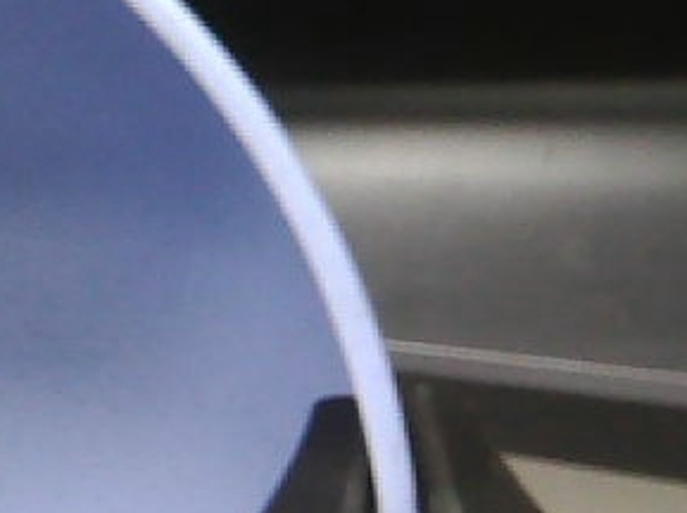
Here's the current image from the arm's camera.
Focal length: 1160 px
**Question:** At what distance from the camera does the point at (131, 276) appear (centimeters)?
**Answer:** 14.7 cm.

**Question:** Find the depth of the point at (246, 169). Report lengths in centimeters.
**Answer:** 13.1 cm.

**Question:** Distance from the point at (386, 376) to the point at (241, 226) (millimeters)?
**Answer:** 42 mm.

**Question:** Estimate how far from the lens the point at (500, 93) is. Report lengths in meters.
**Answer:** 0.364 m.

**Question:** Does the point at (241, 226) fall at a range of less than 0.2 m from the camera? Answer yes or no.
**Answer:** Yes.

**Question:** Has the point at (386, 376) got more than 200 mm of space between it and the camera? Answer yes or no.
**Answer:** No.

